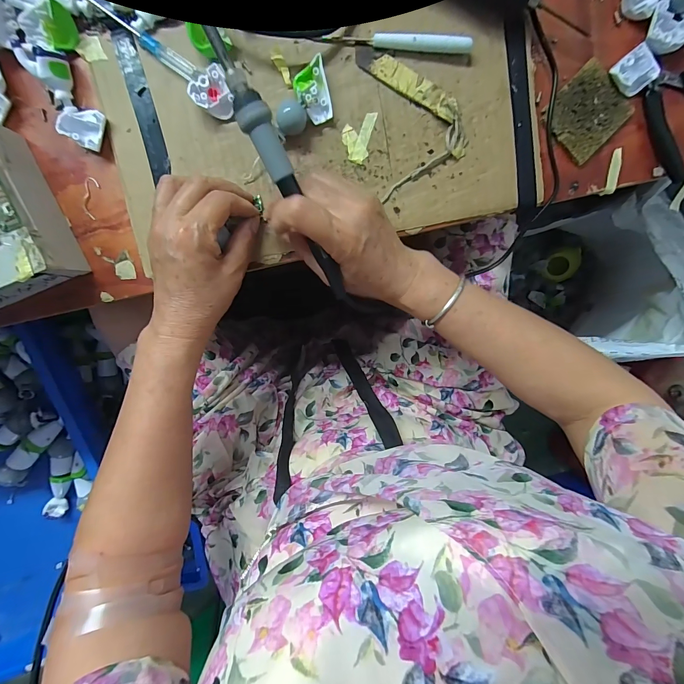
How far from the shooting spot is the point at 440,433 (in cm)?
36.1

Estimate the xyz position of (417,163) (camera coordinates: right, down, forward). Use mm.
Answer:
(67, -159, 301)

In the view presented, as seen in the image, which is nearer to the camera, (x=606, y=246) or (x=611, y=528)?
(x=611, y=528)

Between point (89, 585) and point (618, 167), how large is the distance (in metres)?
0.540

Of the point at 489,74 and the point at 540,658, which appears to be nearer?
the point at 540,658

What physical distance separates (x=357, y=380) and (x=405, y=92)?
0.953 ft

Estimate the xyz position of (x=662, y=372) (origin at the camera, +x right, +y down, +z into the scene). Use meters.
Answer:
(0.673, 0.064, 0.711)

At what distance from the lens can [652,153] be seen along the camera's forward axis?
0.309m

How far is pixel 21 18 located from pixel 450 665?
1.639 feet

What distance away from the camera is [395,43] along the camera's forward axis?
0.904ft

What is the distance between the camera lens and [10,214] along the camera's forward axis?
249 millimetres

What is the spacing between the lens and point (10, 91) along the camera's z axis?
0.910ft

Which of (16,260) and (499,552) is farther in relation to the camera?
(16,260)

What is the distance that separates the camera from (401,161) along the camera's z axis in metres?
0.301

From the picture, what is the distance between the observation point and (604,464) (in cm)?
23.8

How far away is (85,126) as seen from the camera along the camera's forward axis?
282 millimetres

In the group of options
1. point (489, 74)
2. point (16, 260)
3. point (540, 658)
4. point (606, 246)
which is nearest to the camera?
point (540, 658)

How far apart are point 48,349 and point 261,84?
1.506 ft

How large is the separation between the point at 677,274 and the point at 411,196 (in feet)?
1.224

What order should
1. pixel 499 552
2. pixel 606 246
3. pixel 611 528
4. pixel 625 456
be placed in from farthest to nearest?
pixel 606 246 > pixel 625 456 > pixel 611 528 > pixel 499 552

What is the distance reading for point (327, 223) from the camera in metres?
0.229

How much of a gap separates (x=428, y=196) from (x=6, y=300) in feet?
1.251

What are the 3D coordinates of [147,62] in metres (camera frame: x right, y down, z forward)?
(-0.158, -0.228, 0.276)
